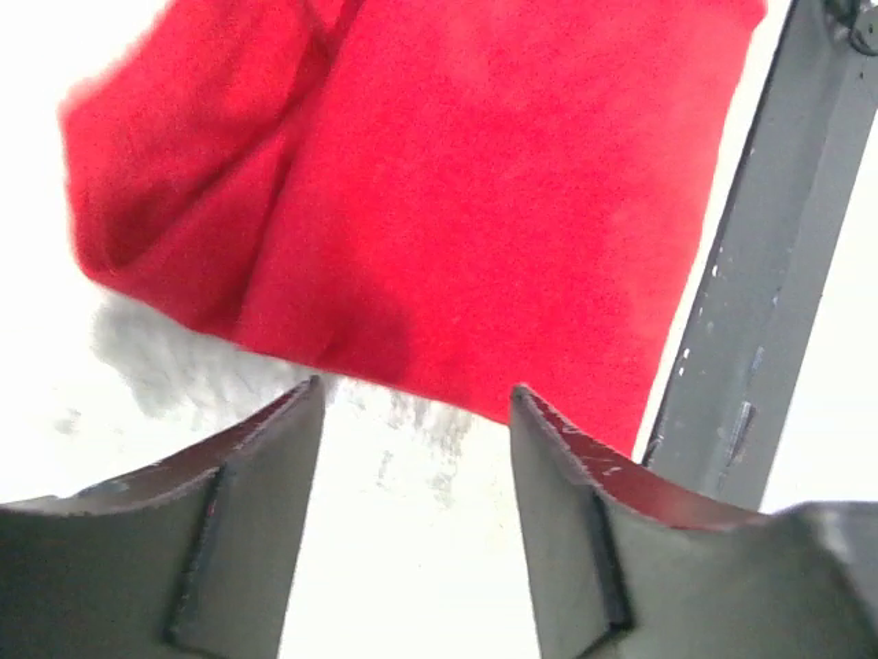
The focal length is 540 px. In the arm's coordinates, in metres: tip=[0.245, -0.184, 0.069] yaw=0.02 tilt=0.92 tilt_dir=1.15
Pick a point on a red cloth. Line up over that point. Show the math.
Red cloth: pixel (436, 199)
Spot straight below the gripper: (353, 371)
Gap right in the image ≈ 0.029 m
Gap up in the image ≈ 0.062 m
Image right, in the arm's axes = (cos(yaw), sin(yaw)) = (cos(0.02), sin(0.02)) = (1.000, 0.020)
Image up, in the arm's axes = (-sin(yaw), cos(yaw)) = (-0.020, 1.000)
Move = gap right · image right + gap up · image up = 0.029 · (1.000, 0.020) + 0.062 · (-0.020, 1.000) = (0.028, 0.063) m
Goal = tip + move = (0.245, -0.184) + (0.028, 0.063) = (0.273, -0.121) m
Length of the move = √(0.028² + 0.063²) = 0.069 m
Lined up to begin with (within 0.02 m)? 0.069 ≥ 0.02, so no
